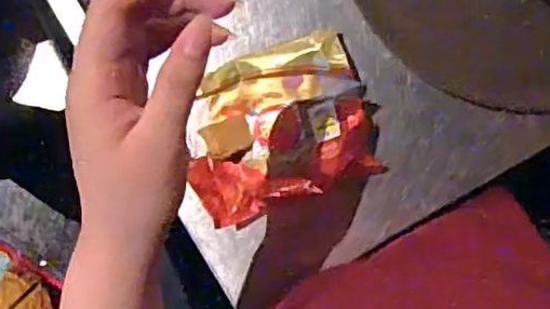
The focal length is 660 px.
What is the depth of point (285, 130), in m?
0.557
